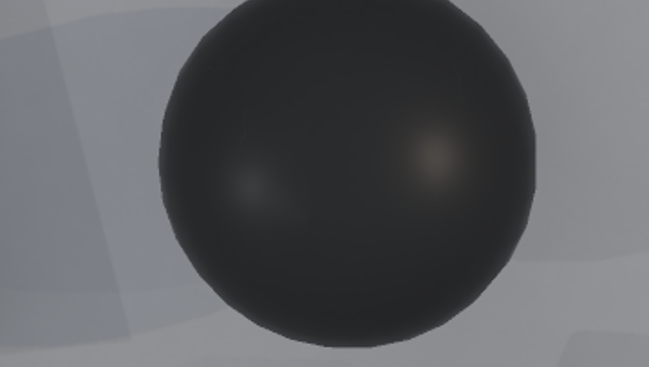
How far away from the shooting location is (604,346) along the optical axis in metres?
0.147

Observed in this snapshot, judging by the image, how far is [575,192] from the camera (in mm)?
142

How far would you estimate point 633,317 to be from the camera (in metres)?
0.145

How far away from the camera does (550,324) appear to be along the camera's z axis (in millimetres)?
148

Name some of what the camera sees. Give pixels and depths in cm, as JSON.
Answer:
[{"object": "ball", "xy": [348, 159], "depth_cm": 10.4}]
